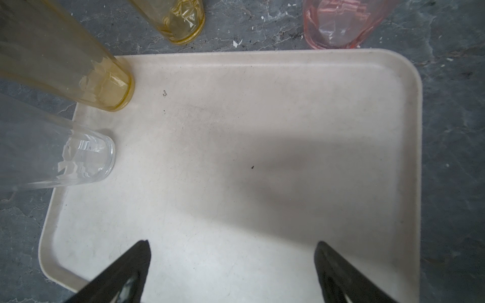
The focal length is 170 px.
Input: How distant is the tray @ (x=268, y=146) from the gripper fingertips? No need to be exact.
Output: 10 cm
Input: Could you tell me how far to the left or right the tall amber tumbler @ (x=53, y=57) is from the fingers? No need to be exact.
Output: 15 cm left
Input: What advance is still needed to bring the fingertips level with the tall amber tumbler @ (x=53, y=57)? No need to be exact.
Output: 11 cm
